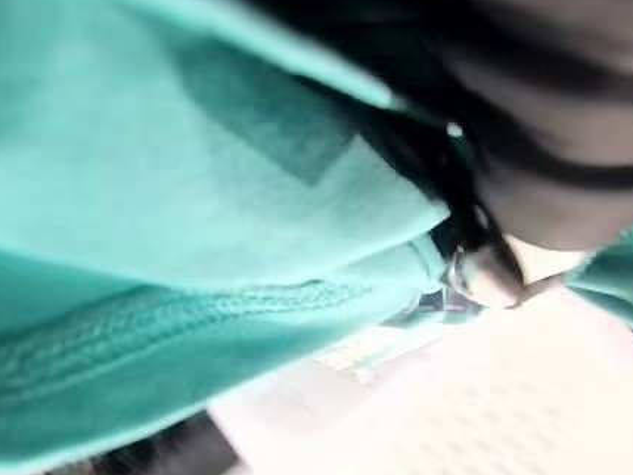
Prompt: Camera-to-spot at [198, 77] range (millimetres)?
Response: 66 mm

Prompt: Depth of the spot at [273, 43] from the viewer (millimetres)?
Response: 65 mm

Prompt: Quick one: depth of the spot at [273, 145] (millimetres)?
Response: 73 mm

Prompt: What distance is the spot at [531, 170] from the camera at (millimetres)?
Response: 67 mm

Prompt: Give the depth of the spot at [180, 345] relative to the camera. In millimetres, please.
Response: 94 mm

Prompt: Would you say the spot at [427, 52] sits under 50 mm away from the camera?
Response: No

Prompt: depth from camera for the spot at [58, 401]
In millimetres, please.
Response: 87 mm

